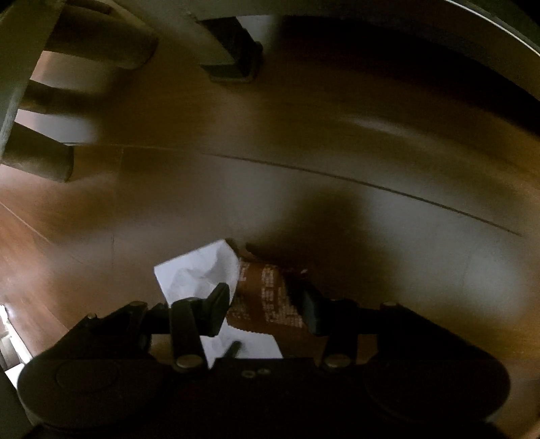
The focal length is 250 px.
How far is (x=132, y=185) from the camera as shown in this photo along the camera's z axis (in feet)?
0.675

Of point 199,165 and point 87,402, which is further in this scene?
point 199,165

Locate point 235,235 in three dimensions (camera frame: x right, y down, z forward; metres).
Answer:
(-0.023, 0.004, 0.185)

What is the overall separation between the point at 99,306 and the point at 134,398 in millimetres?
280

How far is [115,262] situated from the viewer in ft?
0.740

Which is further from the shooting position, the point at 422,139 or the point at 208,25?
the point at 422,139

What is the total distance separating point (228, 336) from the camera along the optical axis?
197 mm

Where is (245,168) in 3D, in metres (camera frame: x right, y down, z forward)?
(-0.016, -0.045, 0.177)

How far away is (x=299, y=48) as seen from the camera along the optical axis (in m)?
0.154

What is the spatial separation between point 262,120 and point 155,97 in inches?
4.28

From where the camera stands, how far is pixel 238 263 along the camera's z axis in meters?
0.175

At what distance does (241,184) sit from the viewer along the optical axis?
0.589 feet

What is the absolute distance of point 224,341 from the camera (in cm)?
19.9

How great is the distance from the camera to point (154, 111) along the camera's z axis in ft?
0.623

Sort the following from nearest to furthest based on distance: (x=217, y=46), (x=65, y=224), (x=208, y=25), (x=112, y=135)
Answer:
(x=208, y=25), (x=217, y=46), (x=112, y=135), (x=65, y=224)

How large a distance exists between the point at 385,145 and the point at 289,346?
0.168 meters

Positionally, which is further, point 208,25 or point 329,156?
point 329,156

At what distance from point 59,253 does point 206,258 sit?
0.845 ft

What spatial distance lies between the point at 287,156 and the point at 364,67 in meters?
0.091

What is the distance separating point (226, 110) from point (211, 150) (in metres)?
0.033

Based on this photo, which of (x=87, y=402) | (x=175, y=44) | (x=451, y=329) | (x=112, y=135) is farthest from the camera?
(x=112, y=135)

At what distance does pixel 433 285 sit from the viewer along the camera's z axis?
151 mm

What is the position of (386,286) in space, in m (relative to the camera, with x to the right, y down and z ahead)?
(0.085, 0.040, 0.162)
